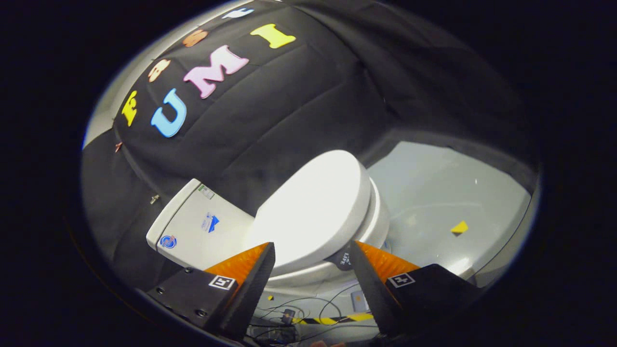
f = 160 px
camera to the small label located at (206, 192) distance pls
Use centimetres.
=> 48 centimetres
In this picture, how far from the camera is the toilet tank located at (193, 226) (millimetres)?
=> 341 millimetres
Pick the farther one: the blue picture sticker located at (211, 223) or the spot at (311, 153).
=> The spot at (311, 153)
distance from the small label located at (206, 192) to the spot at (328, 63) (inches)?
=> 36 inches
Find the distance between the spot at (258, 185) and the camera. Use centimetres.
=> 98 centimetres
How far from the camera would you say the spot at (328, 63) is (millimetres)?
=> 630 millimetres
